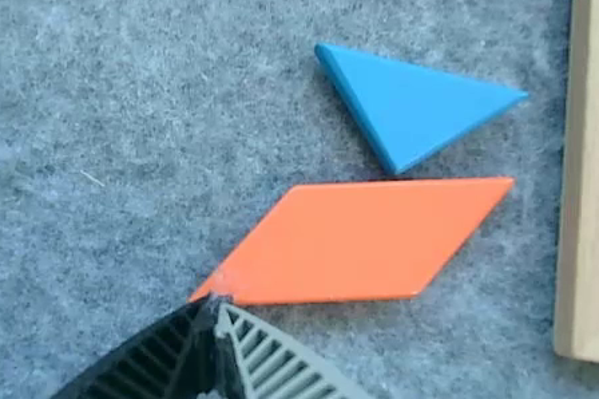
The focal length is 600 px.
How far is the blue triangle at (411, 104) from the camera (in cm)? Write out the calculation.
Real size ~ 2.4 cm
Edge pixels: (395, 175), (421, 66)
Size in pixels = sqrt((421 - 395)**2 + (175 - 66)**2) = 112 px
Distance = focal length * real size / size in pixels = 600 * 2.4 / 112 = 12.9 cm
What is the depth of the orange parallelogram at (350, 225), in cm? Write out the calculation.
Real size ~ 2.5 cm
Edge pixels: (349, 182), (354, 300)
Size in pixels = sqrt((354 - 349)**2 + (300 - 182)**2) = 118 px
Distance = focal length * real size / size in pixels = 600 * 2.5 / 118 = 12.7 cm
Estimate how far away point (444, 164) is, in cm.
13.8
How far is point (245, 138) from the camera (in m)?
0.139
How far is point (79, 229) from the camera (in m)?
0.137
